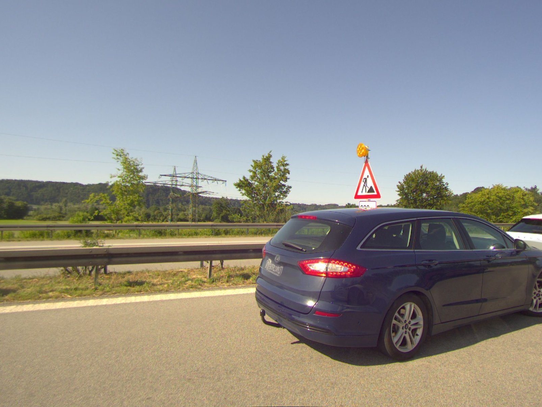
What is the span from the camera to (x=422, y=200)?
120 feet

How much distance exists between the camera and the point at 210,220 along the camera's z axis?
64.1 ft

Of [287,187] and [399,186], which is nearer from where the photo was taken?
[287,187]

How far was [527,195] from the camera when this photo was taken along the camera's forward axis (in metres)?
37.0

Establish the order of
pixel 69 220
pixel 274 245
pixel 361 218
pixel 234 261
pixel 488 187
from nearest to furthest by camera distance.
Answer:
pixel 361 218 < pixel 274 245 < pixel 234 261 < pixel 69 220 < pixel 488 187

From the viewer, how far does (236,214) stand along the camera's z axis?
94.2 ft

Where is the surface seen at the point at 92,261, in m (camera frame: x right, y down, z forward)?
(-2.98, 0.94, 5.75)

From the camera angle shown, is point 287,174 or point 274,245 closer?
point 274,245

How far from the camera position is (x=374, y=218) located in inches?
134

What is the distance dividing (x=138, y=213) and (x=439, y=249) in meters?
23.3

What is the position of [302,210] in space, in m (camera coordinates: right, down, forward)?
(0.36, 0.08, 3.82)

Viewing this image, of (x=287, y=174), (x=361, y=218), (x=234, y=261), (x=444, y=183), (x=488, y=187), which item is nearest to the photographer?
(x=361, y=218)

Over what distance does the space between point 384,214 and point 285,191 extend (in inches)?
930

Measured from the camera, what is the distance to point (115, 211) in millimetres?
23021

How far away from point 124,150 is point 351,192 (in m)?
18.7

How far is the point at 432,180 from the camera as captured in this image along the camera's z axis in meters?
37.1

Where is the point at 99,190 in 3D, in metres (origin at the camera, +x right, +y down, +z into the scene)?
(-11.05, -0.82, 22.22)

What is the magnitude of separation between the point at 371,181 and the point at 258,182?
19.6 metres

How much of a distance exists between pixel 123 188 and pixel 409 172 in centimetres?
3083

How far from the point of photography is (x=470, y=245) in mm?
3770

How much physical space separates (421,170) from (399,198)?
391 cm

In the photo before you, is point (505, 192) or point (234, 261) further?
point (505, 192)

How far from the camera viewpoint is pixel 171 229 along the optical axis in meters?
22.1
